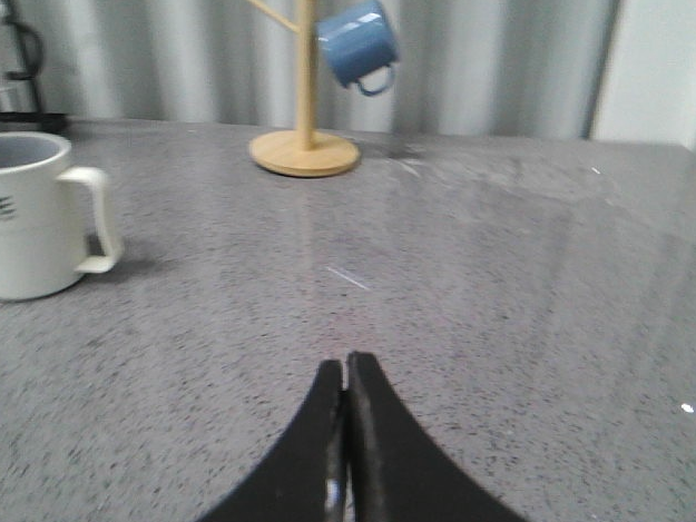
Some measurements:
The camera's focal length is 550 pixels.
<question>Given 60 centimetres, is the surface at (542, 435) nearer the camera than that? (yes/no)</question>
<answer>yes</answer>
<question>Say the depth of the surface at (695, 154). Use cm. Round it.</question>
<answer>72 centimetres</answer>
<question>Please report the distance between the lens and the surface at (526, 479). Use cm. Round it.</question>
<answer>27 centimetres</answer>
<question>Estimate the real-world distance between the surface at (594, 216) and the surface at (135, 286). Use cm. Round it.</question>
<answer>43 centimetres</answer>
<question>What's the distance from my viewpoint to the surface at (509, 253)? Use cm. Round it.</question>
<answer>47 centimetres</answer>
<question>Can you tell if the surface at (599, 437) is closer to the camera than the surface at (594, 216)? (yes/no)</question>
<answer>yes</answer>
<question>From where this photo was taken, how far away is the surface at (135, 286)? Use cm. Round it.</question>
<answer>40 centimetres</answer>
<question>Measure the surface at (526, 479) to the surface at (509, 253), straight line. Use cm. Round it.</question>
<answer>23 centimetres</answer>
